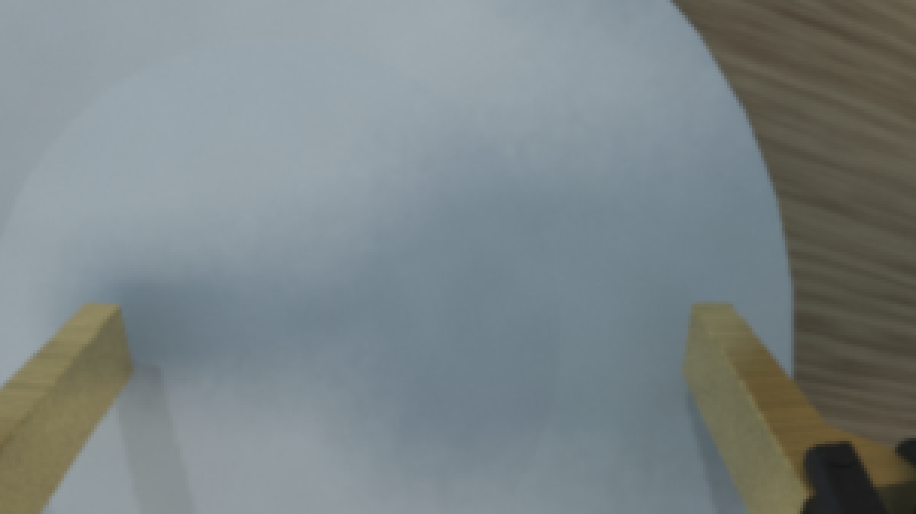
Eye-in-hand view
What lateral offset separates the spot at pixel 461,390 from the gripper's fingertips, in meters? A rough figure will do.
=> right: 0.01
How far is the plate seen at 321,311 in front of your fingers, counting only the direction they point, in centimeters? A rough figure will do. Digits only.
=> 1
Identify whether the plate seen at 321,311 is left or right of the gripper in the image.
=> left
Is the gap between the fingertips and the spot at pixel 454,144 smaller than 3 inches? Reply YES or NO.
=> YES
